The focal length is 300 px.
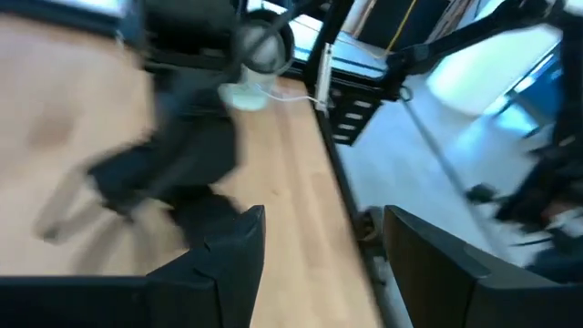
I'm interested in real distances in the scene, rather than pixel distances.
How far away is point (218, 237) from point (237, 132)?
151 millimetres

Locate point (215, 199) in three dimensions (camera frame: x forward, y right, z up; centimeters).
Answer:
(31.1, -8.3, -3.5)

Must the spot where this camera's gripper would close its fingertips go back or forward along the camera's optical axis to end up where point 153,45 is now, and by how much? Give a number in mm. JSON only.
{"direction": "forward", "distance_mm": 106}

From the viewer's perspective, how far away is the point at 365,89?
1040 mm

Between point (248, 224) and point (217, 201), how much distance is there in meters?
0.23

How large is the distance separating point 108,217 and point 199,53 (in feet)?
0.83

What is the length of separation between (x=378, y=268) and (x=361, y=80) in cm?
72.9

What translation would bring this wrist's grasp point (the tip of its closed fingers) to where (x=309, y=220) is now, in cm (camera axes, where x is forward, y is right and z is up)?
(37.7, 1.5, -6.8)

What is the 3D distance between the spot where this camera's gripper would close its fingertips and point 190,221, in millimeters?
210

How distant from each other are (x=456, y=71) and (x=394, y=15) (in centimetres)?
99.2

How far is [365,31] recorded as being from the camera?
145.02 inches

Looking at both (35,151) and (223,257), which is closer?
(223,257)

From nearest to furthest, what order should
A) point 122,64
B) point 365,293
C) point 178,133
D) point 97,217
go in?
1. point 178,133
2. point 97,217
3. point 365,293
4. point 122,64

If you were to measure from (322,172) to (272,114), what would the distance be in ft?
0.56

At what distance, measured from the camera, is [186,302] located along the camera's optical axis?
47mm

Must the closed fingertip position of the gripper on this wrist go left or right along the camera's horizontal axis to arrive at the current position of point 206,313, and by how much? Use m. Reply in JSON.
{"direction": "left", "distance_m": 0.027}

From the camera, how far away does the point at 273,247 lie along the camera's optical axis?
428 millimetres

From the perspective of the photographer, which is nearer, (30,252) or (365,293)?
(30,252)

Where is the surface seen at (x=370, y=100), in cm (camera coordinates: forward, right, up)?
(107.7, 27.9, 24.3)

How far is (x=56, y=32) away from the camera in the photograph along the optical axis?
537 mm

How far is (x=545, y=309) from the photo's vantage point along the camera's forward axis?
44 mm

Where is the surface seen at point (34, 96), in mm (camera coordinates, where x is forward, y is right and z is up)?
(434, -386, 106)

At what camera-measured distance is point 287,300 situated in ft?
1.27

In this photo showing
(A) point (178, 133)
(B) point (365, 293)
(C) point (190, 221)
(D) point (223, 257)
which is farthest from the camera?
(B) point (365, 293)

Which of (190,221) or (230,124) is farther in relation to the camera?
(190,221)

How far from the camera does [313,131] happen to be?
0.65 meters

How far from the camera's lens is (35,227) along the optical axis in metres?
0.33
